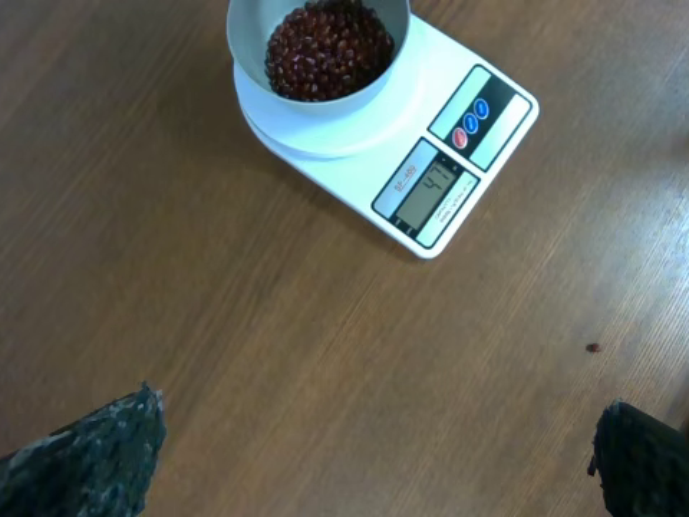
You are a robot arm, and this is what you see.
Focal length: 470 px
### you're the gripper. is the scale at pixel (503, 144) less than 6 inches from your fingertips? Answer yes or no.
No.

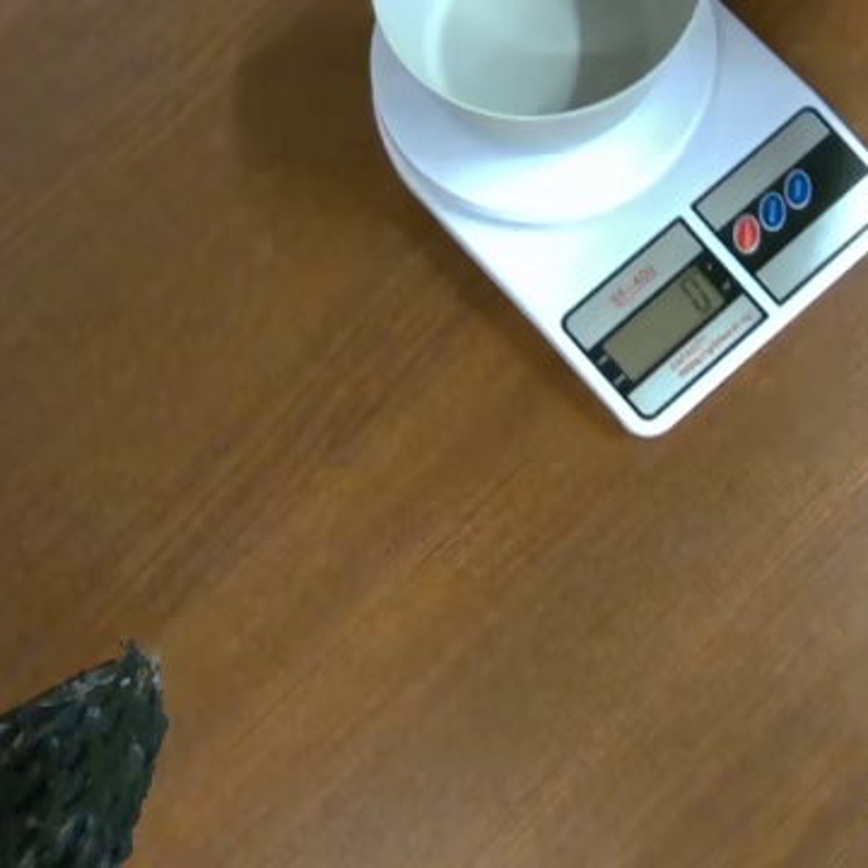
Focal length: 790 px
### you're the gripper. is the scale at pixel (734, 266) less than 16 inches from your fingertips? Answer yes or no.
Yes.

